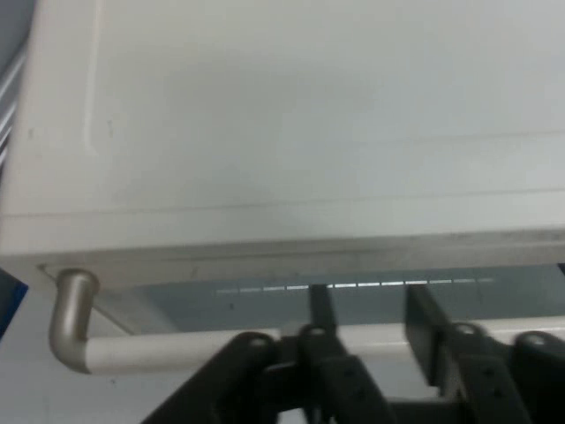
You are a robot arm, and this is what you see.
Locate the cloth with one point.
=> I can't spot any cloth.
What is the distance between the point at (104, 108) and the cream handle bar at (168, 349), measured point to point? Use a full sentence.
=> The estimated distance from the cream handle bar at (168, 349) to the point at (104, 108) is 0.141 m.
